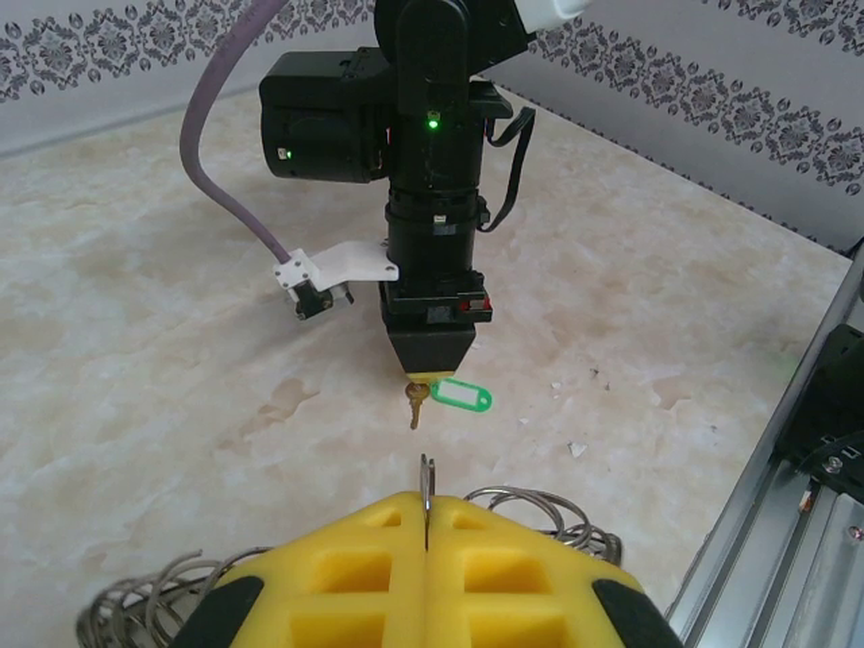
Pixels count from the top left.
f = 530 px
Query: Would the hand remain short of the green tag following a 0.17 m forward move along its axis?
Result: Yes
Query: By how much should the gripper move forward to bring its tips level with the key at x=419, y=392, in m? A rough figure will do.
Result: 0.26 m
Query: What lateral offset do the fingertips have to make up to be aligned with the green tag, in m? A rough figure will do.
Result: 0.02 m to the right
